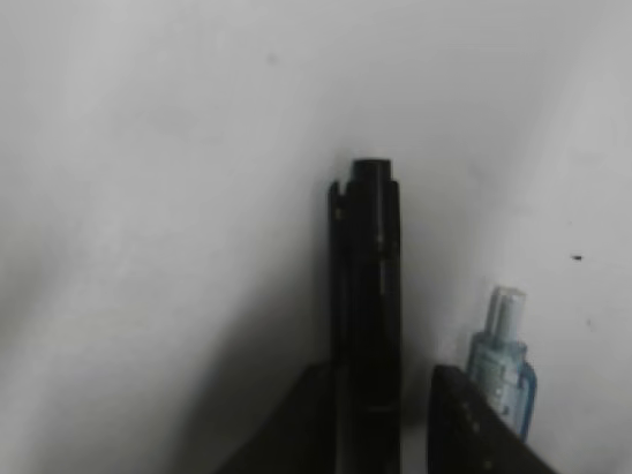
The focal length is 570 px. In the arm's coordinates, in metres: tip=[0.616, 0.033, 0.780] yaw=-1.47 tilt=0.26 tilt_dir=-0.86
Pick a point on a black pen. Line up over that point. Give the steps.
Black pen: at (369, 265)
Spot straight below the gripper: (382, 423)
Error right in the picture ~ -0.004 m
Error up in the picture ~ 0.035 m
Picture right, in the arm's axes = (cos(yaw), sin(yaw)) = (cos(-1.47), sin(-1.47)) = (0.101, -0.995)
Picture up, in the arm's axes = (-sin(yaw), cos(yaw)) = (0.995, 0.101)
Move = error right * picture right + error up * picture up = -0.004 * (0.101, -0.995) + 0.035 * (0.995, 0.101) = (0.034, 0.008) m
New position = tip + move = (0.616, 0.033) + (0.034, 0.008) = (0.650, 0.041) m
Distance to move = sqrt(0.034**2 + 0.008**2) = 0.035 m
Lined up to begin with (within 0.02 m)? 0.035 >= 0.02, so no
